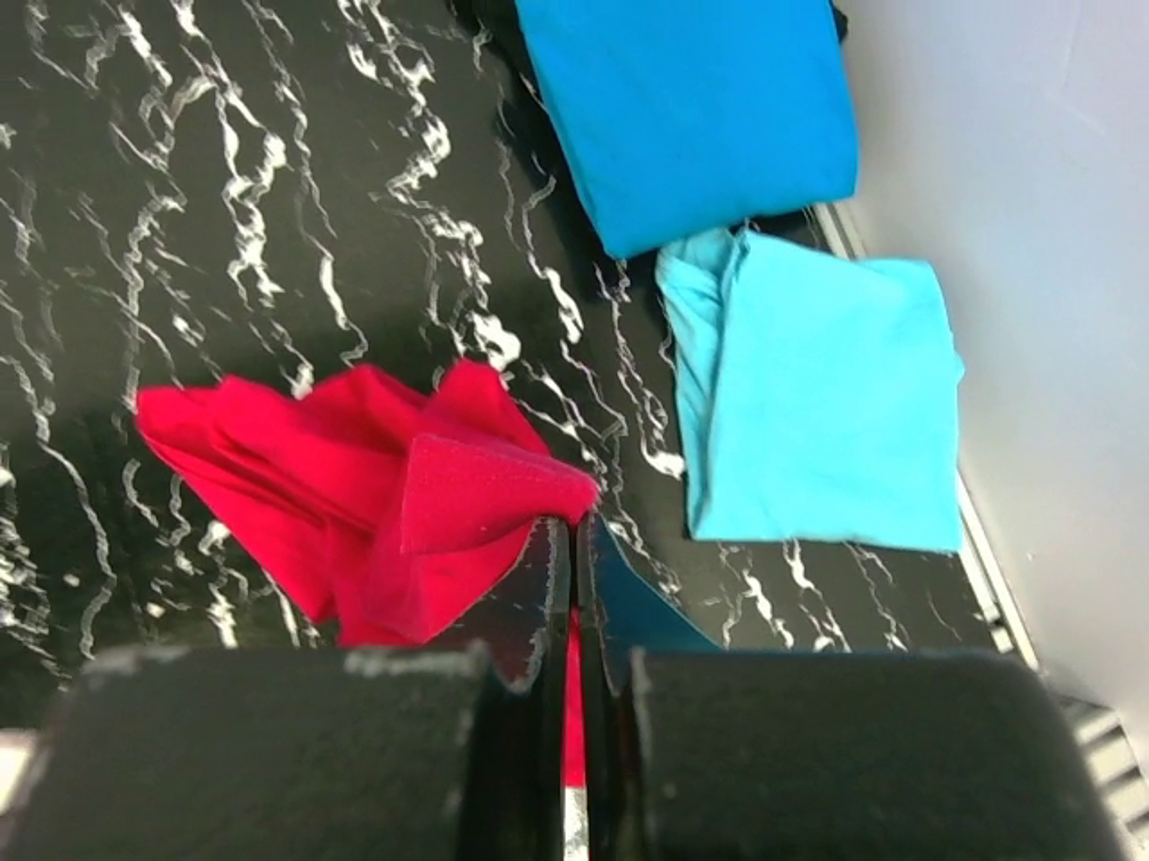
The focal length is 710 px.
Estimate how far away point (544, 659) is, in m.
0.07
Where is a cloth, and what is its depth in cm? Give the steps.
Location: (819, 366)
Edges: (807, 537), (810, 250)
Span in the image = √((810 - 807)² + (537 - 250)²) = 287 px
Real span ≈ 19.0 cm
Distance = focal length · real span / span in the image = 710 · 19.0 / 287 = 47.0 cm
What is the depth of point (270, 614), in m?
0.42
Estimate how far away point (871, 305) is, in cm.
48.6
